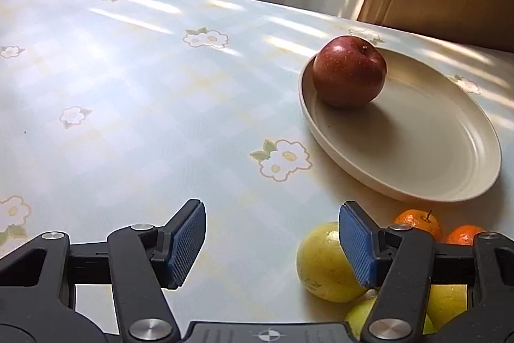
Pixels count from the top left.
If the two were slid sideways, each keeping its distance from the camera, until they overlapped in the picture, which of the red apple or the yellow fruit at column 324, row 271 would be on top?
the yellow fruit

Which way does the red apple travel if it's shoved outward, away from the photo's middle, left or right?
right

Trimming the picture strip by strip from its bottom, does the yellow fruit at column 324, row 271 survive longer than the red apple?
no

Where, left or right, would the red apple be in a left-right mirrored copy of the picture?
left

